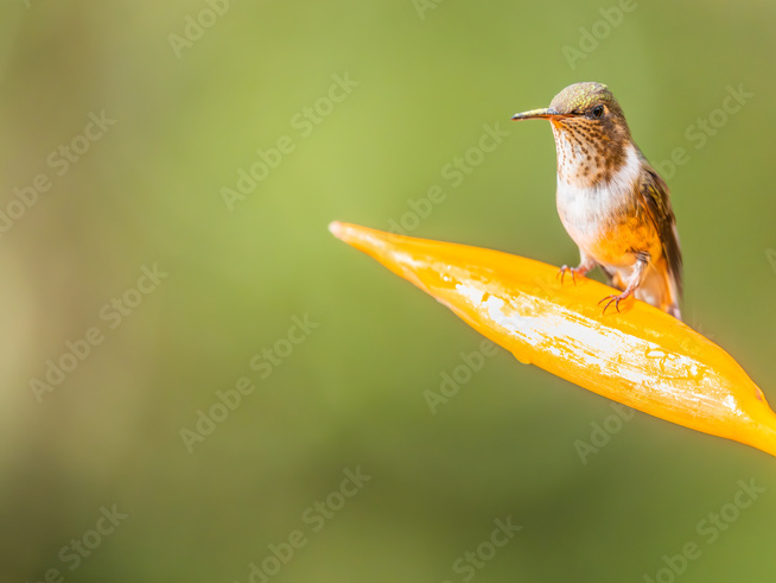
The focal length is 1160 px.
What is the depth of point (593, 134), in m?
0.30
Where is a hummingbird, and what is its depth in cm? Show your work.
Pixel: (612, 200)
Endpoints: (567, 86), (679, 318)
Size in the image = √((679 - 567)² + (318 - 86)²) = 258 px
Actual size ≈ 6.8 cm
Distance = focal length · actual size / size in the image = 1160 · 6.8 / 258 = 30.6 cm
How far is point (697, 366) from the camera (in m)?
0.23
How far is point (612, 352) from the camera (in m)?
0.24
